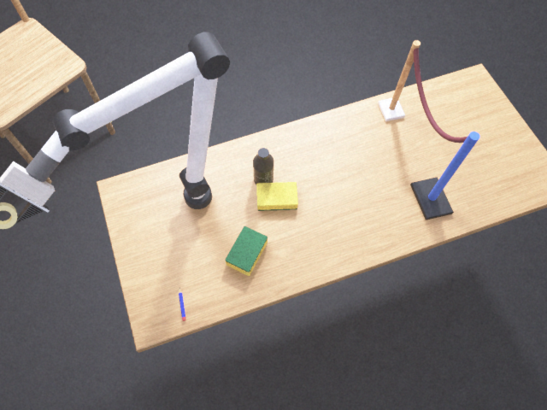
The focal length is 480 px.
Would you say the point at x=541, y=346 or the bottle at pixel x=263, y=166 is farther from the camera? Use a full sentence.
=> Of the point at x=541, y=346 and the bottle at pixel x=263, y=166, the one sitting further away is the point at x=541, y=346.
So how far away from us is the sponge at pixel x=277, y=196 in this picture, in m? A rough figure will do. Use a full sentence.
=> The sponge at pixel x=277, y=196 lies at roughly 1.3 m from the camera.
In this image, which is closer: the point at x=191, y=191 or the point at x=544, y=300? Use a full sentence.
=> In the comparison between the point at x=191, y=191 and the point at x=544, y=300, the closer to the camera is the point at x=191, y=191.
From this vantage point, how far off is the point at x=238, y=266, in m? A rough figure will do. Use a full sentence.
=> Looking through the camera, the point at x=238, y=266 is about 1.2 m away.
